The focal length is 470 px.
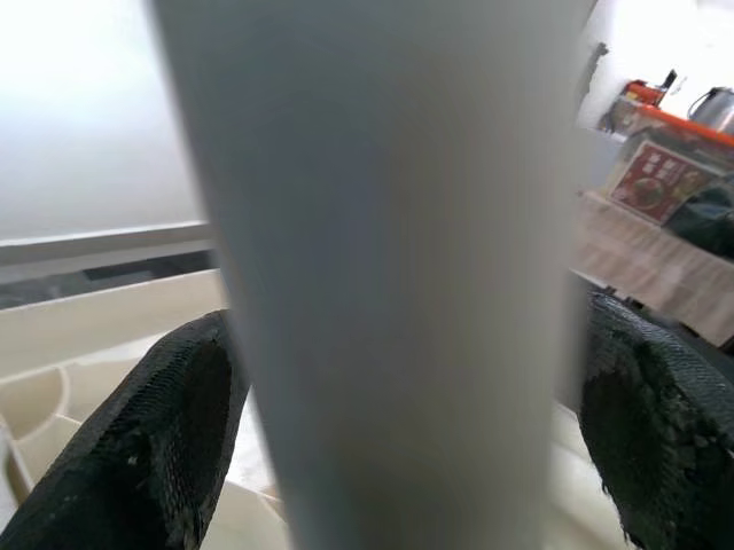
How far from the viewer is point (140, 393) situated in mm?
67

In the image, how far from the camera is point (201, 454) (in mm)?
70

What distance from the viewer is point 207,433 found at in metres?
0.072

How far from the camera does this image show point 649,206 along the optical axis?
1287 millimetres

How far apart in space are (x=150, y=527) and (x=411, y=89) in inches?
2.65

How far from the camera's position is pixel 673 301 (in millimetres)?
1267

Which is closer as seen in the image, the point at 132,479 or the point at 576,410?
the point at 132,479

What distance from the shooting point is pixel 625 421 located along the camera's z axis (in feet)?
0.233

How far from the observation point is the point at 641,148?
1267 mm

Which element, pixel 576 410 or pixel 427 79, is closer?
pixel 427 79

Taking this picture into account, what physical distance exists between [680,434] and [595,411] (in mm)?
15

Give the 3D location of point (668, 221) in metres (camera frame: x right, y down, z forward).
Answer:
(0.804, -0.128, 1.250)

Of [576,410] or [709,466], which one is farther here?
[576,410]

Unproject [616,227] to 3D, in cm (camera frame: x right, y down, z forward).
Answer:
(70.2, -11.8, 131.9)

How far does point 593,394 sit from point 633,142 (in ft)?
4.734

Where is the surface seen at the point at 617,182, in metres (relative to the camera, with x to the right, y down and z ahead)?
(0.712, -0.247, 1.331)

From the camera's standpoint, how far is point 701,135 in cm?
117.8

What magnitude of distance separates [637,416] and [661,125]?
1428mm

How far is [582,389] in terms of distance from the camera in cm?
7.9

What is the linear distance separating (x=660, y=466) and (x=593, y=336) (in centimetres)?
2.1

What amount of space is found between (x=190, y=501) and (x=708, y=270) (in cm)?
144.1
